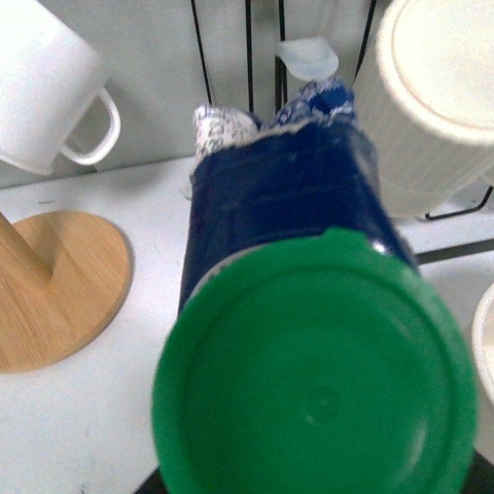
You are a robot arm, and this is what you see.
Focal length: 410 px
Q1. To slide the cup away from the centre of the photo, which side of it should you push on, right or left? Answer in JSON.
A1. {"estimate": "right"}

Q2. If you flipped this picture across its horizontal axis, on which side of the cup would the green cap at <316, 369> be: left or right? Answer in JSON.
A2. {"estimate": "right"}

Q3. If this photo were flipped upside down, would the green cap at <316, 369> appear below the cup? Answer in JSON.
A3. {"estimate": "no"}

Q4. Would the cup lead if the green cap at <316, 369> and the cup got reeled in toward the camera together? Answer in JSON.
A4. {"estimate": "no"}

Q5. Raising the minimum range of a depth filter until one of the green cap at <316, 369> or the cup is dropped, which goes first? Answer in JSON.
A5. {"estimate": "the green cap"}

